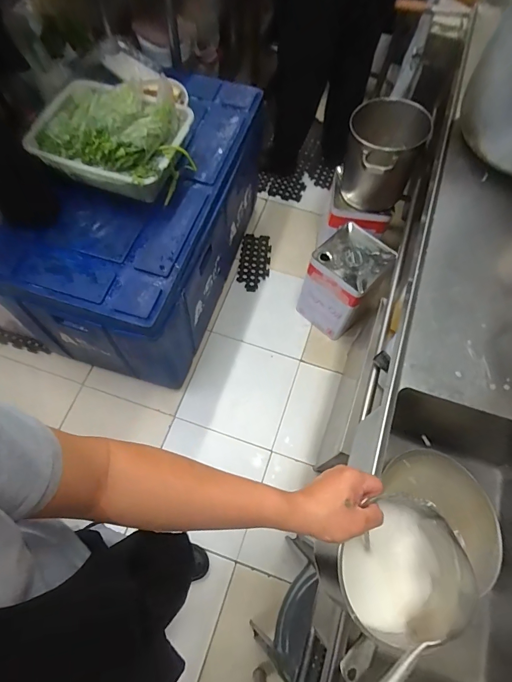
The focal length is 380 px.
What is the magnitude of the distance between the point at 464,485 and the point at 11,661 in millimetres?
782

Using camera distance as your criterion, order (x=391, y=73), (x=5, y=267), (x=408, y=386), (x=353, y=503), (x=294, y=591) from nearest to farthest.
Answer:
(x=353, y=503), (x=408, y=386), (x=294, y=591), (x=5, y=267), (x=391, y=73)

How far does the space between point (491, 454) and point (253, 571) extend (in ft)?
2.702

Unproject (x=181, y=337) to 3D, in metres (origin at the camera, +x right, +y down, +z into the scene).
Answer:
(-0.242, -0.005, 1.220)

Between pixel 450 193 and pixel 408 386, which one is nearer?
pixel 408 386

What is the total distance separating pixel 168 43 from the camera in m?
1.391

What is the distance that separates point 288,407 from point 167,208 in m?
0.831

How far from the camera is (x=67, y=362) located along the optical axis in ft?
4.809

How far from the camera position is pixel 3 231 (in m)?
1.042

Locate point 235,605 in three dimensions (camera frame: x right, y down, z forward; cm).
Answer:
(-6.6, 86.3, 116.1)

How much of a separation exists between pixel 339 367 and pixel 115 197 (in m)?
1.019

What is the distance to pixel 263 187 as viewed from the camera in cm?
193.4

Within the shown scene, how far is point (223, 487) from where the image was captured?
0.429 metres

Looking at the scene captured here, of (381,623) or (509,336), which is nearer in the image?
(381,623)

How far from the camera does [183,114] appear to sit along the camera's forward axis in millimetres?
1148

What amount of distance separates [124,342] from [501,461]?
39.23 inches

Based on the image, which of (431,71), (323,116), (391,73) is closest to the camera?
(431,71)

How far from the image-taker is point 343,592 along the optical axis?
0.441 m

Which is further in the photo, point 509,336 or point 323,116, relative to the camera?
point 323,116

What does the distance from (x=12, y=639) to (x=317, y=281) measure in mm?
1307

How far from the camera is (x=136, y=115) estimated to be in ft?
3.662

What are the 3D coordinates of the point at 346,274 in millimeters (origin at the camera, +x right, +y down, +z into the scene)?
(317, -223, 1362)

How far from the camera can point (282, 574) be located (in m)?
1.199
